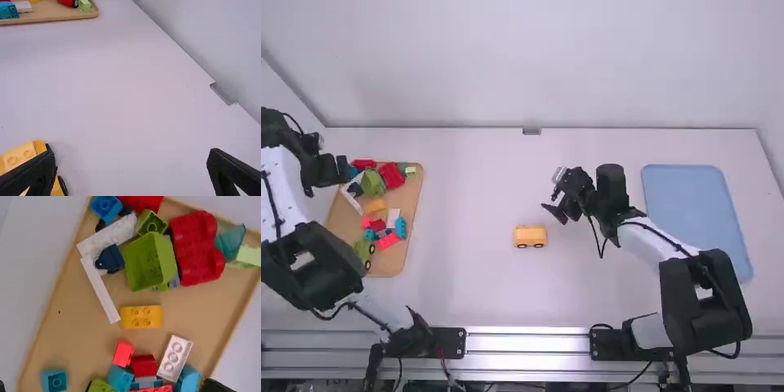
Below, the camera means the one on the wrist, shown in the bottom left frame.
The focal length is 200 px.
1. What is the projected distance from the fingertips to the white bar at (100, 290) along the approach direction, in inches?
7.4 in
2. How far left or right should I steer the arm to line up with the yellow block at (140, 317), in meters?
0.052 m to the right
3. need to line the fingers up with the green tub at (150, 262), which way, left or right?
right
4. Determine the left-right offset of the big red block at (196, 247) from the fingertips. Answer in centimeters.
12.2 cm to the right
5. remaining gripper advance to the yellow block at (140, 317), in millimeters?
188 mm
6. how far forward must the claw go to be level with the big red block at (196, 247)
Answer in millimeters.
206 mm
